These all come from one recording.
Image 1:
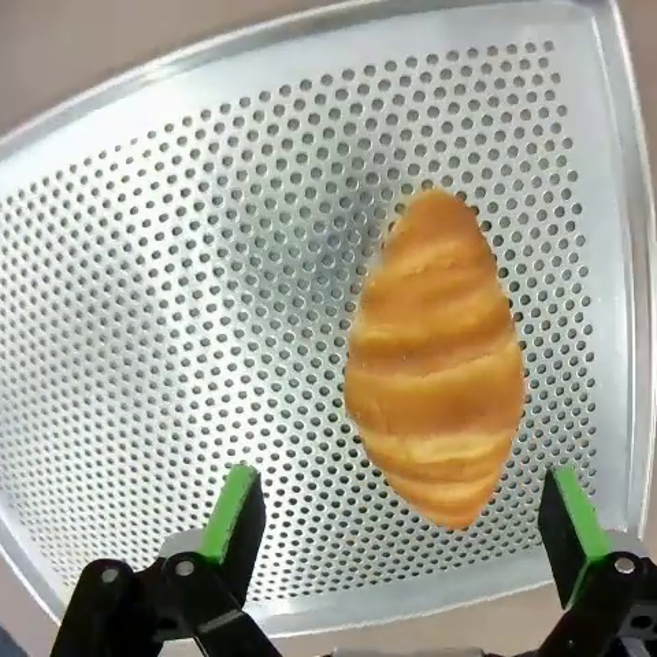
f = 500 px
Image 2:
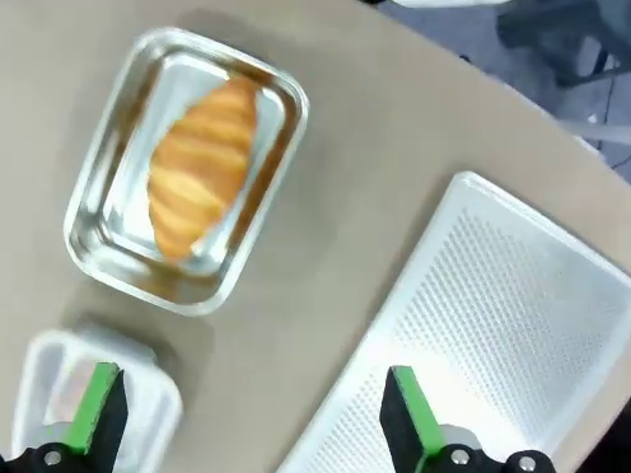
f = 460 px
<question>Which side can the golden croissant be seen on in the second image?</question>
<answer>left</answer>
